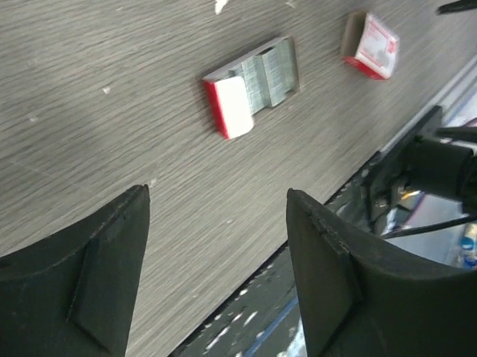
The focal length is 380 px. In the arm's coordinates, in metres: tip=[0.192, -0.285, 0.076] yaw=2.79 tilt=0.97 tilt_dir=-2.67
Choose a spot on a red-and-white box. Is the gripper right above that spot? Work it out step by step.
Red-and-white box: pixel (369, 51)
Where the gripper would land: (130, 164)
Offset right in the image ≈ 0.208 m
Offset up in the image ≈ 0.058 m
Image right, in the arm's axes = (cos(yaw), sin(yaw)) = (cos(2.79), sin(2.79)) = (-0.939, 0.344)
Image up, in the arm's axes = (-sin(yaw), cos(yaw)) = (-0.344, -0.939)
Move = offset right × image right + offset up × image up = 0.208 × (-0.939, 0.344) + 0.058 × (-0.344, -0.939) = (-0.215, 0.017) m
New position = tip + move = (0.192, -0.285) + (-0.215, 0.017) = (-0.023, -0.268) m
Length of the move = √((-0.215)² + 0.017²) = 0.216 m
Lined up (within 0.02 m)? 0.216 ≥ 0.02, so no
